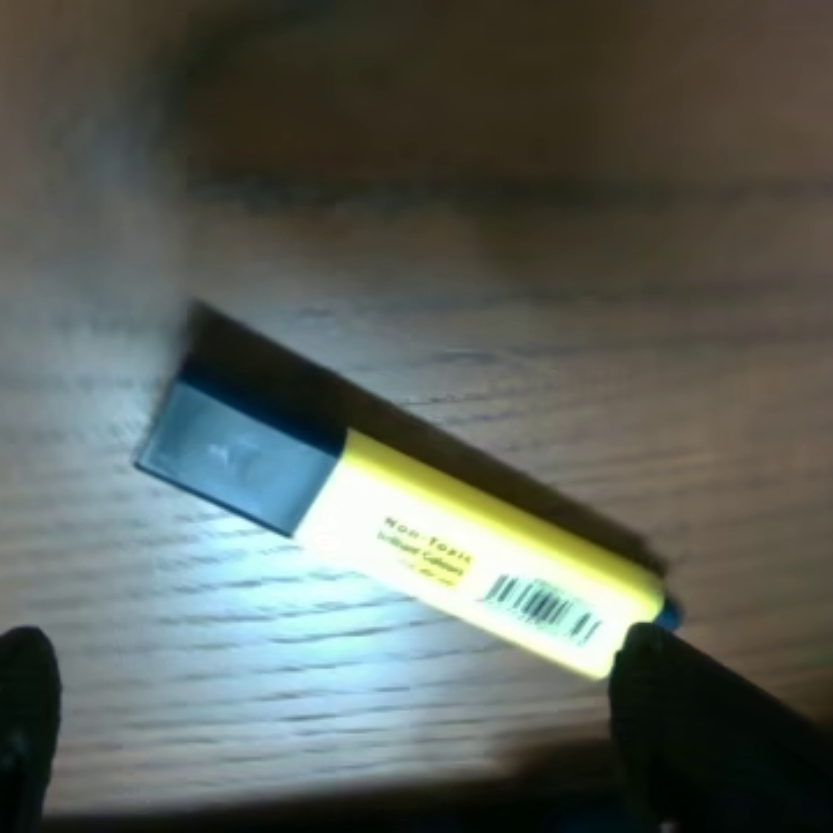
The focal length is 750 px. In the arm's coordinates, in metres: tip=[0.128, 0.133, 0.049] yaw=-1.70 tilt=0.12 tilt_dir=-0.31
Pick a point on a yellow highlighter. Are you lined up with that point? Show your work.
Yellow highlighter: pixel (378, 512)
Going straight down, the gripper lands at: (323, 518)
Gap right in the image ≈ 0.010 m
Gap up in the image ≈ 0.000 m
Image right, in the arm's axes = (cos(yaw), sin(yaw)) = (cos(-1.70), sin(-1.70)) = (-0.129, -0.992)
Image up, in the arm's axes = (-sin(yaw), cos(yaw)) = (0.992, -0.129)
Move = gap right · image right + gap up · image up = 0.010 · (-0.129, -0.992) + 0.000 · (0.992, -0.129) = (-0.001, -0.010) m
New position = tip + move = (0.128, 0.133) + (-0.001, -0.010) = (0.127, 0.123) m
Length of the move = √((-0.001)² + (-0.010)²) = 0.010 m
Lined up (within 0.02 m)? 0.010 < 0.02, so yes
